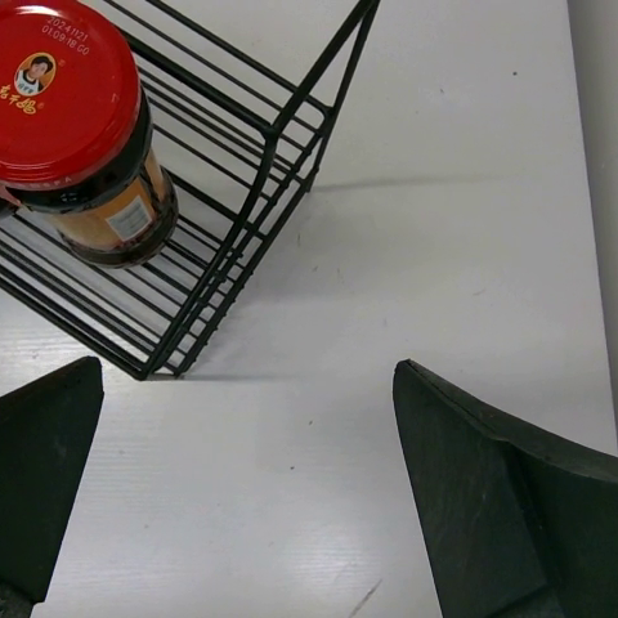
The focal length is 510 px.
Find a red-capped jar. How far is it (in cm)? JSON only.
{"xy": [40, 106], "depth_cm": 15.9}
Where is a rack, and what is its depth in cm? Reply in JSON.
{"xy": [229, 173], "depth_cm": 44.2}
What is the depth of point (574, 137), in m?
0.46
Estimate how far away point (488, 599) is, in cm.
8.5
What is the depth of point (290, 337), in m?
0.43
